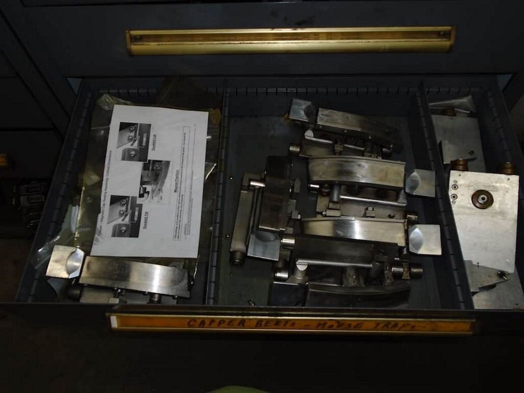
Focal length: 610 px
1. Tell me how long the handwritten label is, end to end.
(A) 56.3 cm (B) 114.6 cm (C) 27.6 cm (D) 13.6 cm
(A) 56.3 cm
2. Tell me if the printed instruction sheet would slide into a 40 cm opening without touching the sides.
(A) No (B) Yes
(B) Yes
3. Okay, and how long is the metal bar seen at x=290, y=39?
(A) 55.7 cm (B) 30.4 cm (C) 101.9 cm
(A) 55.7 cm
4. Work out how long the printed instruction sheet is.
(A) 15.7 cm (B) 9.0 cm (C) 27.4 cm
(C) 27.4 cm
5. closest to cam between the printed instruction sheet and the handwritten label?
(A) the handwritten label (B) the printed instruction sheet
(A) the handwritten label
